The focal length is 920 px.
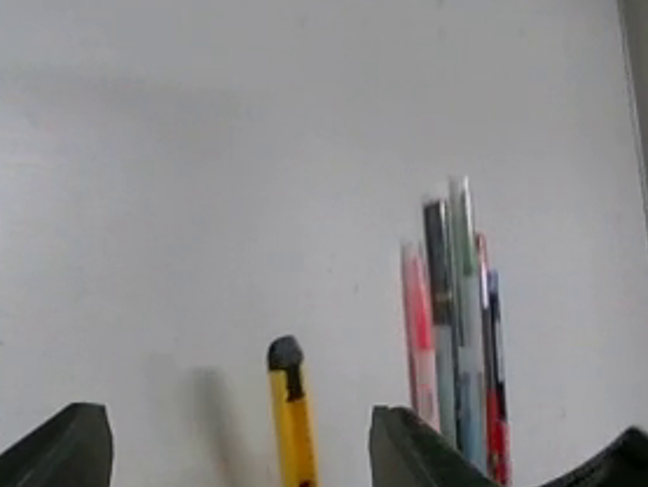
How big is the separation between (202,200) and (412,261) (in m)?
0.135

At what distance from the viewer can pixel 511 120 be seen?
551mm

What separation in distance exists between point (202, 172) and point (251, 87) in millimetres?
49

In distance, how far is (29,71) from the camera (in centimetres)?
29.5

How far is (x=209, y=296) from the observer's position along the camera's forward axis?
34.0 cm

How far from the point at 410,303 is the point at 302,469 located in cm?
13.8

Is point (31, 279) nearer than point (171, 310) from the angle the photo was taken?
Yes

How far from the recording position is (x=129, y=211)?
0.317 meters

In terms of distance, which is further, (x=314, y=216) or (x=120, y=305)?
(x=314, y=216)

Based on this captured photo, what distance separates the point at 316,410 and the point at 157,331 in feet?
0.295

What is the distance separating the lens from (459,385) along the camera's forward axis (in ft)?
1.484

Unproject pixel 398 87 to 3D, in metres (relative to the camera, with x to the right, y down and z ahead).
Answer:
(0.036, -0.076, 0.462)

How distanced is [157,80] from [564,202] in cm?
33.5

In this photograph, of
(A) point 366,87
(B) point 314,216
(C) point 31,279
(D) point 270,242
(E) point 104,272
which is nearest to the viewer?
(C) point 31,279

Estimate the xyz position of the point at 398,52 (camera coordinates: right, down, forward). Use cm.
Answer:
(3.7, -9.4, 46.7)

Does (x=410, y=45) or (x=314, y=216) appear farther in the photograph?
(x=410, y=45)

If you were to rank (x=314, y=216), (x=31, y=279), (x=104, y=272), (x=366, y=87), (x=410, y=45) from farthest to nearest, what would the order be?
(x=410, y=45) > (x=366, y=87) > (x=314, y=216) > (x=104, y=272) > (x=31, y=279)

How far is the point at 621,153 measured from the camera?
0.681 meters

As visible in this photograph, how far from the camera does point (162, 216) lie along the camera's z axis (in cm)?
32.9

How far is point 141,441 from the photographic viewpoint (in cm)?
30.5

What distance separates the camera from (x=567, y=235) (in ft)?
1.934

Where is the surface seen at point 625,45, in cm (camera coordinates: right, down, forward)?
(22.9, -14.9, 72.5)

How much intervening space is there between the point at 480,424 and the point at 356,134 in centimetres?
15.8
